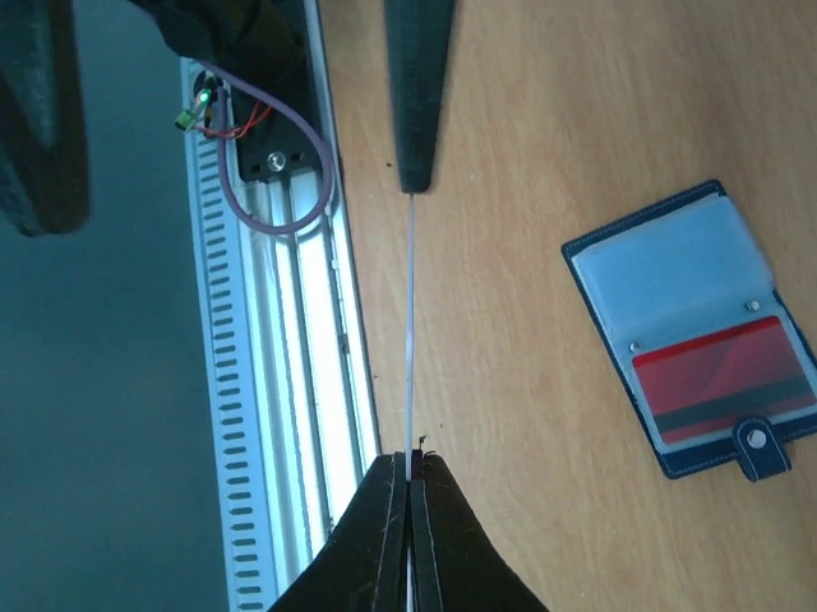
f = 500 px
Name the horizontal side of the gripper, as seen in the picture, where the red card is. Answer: Right
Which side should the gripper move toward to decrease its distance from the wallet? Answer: Right
